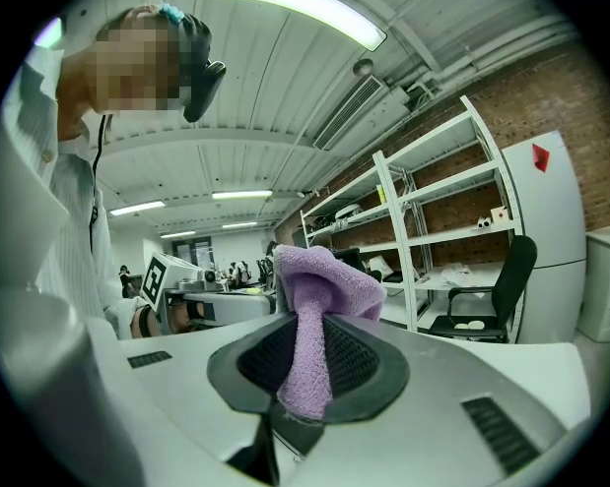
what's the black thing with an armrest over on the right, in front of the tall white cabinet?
it's a black office chair.
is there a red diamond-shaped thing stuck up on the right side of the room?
yes, there's a red diamond-shaped thing on the tall white cabinet or fridge.
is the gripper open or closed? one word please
closed
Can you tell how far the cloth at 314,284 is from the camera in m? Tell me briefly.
In this image, the depth of the cloth at 314,284 is roughly 0.11 m.
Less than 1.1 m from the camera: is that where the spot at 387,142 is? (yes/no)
No.
